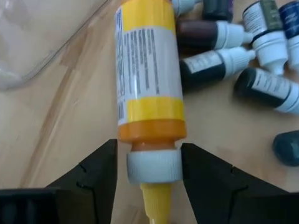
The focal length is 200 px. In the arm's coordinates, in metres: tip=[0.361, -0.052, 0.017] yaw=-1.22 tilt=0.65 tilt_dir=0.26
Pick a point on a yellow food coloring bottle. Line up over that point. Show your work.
Yellow food coloring bottle: at (146, 68)
Where the gripper would land: (151, 149)
Gap right in the picture ≈ -0.005 m
Gap up in the picture ≈ 0.035 m
Picture right, in the arm's axes = (cos(yaw), sin(yaw)) = (cos(-1.22), sin(-1.22)) = (0.344, -0.939)
Picture up, in the arm's axes = (-sin(yaw), cos(yaw)) = (0.939, 0.344)
Move = gap right × picture right + gap up × picture up = -0.005 × (0.344, -0.939) + 0.035 × (0.939, 0.344) = (0.031, 0.017) m
Target = tip + move = (0.361, -0.052) + (0.031, 0.017) = (0.392, -0.035) m
Length of the move = √(0.031² + 0.017²) = 0.035 m
Lined up to begin with (within 0.02 m)? 0.035 ≥ 0.02, so no
